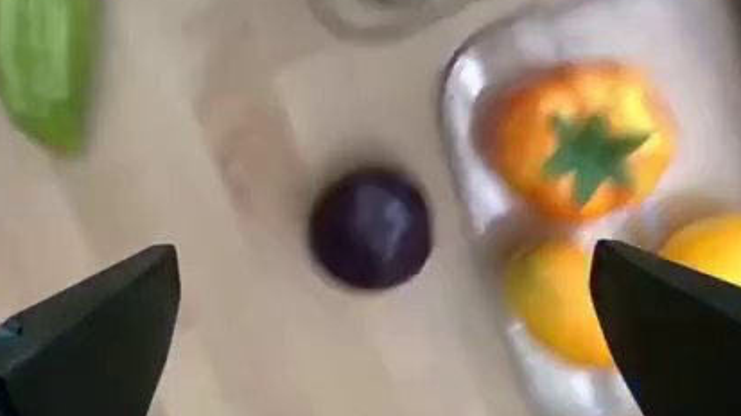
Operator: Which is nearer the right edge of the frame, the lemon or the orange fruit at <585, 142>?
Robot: the lemon
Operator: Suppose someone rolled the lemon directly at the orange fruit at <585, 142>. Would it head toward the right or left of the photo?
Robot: left
